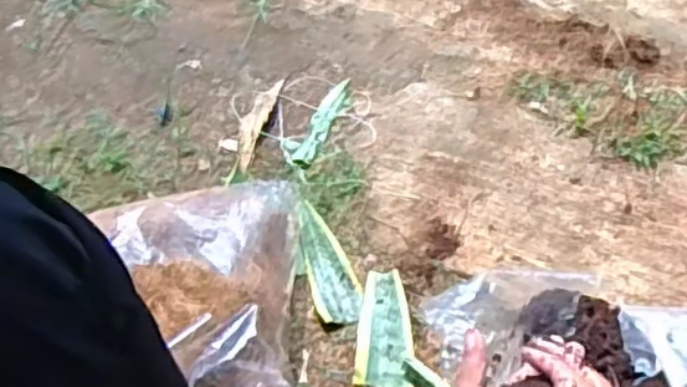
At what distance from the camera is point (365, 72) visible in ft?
3.617

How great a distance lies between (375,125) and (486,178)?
0.565 feet

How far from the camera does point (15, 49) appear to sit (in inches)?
45.52

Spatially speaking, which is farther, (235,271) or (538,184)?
(538,184)

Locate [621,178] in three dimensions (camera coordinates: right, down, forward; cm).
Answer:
(36.7, -2.0, 94.7)

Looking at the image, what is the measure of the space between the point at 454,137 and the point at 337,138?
158 mm

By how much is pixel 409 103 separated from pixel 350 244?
0.244 m

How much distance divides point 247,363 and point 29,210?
41.1cm

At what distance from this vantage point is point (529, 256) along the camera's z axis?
867mm

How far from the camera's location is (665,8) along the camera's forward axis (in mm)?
1213

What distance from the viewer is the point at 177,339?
27.47 inches

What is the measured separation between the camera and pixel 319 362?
82.3 cm

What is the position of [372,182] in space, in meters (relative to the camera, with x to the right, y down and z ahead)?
(0.039, -0.015, 0.945)

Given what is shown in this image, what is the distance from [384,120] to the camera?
1.015 metres

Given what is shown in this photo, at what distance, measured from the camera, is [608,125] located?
99.5 centimetres

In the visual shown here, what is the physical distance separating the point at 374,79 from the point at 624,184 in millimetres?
387

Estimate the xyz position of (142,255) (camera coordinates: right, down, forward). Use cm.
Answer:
(-19.4, 5.9, 74.8)

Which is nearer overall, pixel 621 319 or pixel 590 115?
pixel 621 319

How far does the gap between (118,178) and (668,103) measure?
769 millimetres

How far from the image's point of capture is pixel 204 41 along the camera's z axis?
1154mm
